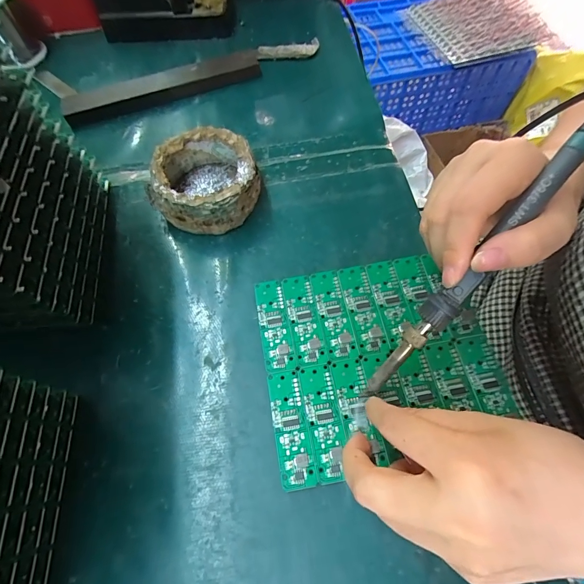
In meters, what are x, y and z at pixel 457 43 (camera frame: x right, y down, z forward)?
(0.448, -0.673, 0.910)

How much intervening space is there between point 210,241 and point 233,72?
21.0 centimetres

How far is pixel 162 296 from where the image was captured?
0.265 metres

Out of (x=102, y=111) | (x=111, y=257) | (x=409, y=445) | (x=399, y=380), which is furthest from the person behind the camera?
(x=102, y=111)

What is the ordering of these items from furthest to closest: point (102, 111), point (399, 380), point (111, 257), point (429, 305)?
point (102, 111)
point (111, 257)
point (399, 380)
point (429, 305)

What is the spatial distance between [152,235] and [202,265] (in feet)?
0.176

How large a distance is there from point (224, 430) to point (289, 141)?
269mm

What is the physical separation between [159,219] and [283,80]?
8.70 inches

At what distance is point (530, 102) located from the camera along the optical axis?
0.954m

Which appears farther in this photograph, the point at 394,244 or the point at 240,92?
the point at 240,92

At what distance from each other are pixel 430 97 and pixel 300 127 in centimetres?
81.6

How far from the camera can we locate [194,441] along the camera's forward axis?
219 millimetres

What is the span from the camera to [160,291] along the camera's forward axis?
10.50 inches

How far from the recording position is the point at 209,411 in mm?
227

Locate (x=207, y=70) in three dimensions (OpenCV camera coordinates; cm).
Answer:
(-9.1, -23.7, 35.9)

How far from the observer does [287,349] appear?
0.231m

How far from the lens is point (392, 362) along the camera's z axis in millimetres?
205

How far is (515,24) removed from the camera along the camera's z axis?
896 mm

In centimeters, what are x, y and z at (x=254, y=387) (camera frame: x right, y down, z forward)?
(-2.6, 6.6, 23.3)

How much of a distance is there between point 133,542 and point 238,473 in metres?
0.067

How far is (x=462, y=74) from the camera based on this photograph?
3.019 ft

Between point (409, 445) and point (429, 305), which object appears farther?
point (429, 305)

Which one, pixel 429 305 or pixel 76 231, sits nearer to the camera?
pixel 429 305
